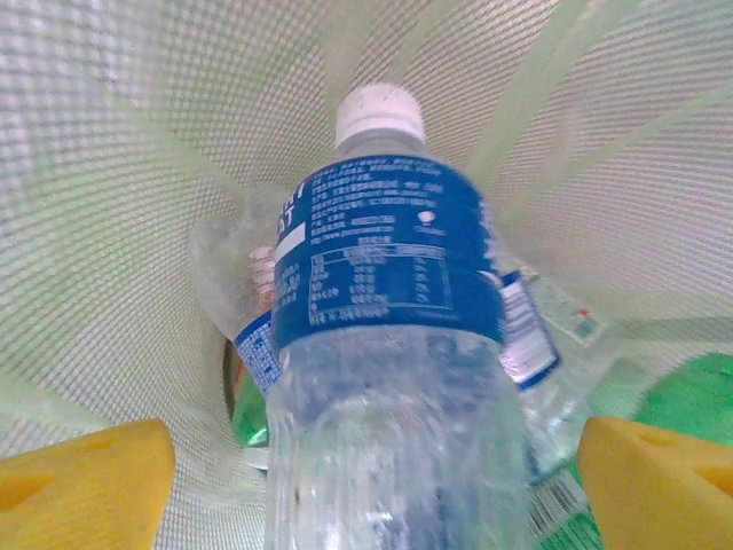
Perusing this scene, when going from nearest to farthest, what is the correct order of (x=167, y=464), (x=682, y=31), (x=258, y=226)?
(x=167, y=464) → (x=682, y=31) → (x=258, y=226)

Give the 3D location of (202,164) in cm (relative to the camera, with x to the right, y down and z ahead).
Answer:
(-4.9, -3.3, 13.3)

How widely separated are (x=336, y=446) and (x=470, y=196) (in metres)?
0.060

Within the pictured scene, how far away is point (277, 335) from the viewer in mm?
95

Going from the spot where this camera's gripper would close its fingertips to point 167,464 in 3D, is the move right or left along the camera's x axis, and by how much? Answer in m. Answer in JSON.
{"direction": "left", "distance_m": 0.044}

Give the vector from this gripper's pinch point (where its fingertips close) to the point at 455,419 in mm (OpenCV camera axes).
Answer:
(13, -10, -18)

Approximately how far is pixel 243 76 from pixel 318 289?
0.218ft

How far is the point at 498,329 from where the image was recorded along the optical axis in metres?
0.091

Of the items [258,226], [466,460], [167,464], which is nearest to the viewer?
[466,460]

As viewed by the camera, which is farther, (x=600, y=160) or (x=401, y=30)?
(x=600, y=160)

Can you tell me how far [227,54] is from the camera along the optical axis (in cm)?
10.8

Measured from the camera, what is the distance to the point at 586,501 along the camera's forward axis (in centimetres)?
12.5

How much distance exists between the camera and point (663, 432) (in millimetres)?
81

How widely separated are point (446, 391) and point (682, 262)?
15.6cm

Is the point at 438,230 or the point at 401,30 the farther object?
the point at 401,30

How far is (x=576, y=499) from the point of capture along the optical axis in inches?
5.00

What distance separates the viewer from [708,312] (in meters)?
0.180

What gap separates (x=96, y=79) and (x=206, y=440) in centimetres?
16.7

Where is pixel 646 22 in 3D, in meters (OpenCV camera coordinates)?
(0.074, -0.067, 0.118)

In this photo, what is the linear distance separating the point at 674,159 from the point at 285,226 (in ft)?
0.446

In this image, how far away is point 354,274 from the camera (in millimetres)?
86

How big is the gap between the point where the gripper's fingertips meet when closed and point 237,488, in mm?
166

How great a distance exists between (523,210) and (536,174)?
0.030 meters

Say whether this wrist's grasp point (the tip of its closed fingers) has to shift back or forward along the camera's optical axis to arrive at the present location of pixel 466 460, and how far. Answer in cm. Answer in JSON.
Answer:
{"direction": "back", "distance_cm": 2.0}

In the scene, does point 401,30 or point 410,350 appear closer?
point 410,350

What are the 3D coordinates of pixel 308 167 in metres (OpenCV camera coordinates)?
(-0.024, -0.043, 0.182)

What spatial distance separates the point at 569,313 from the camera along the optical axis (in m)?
0.212
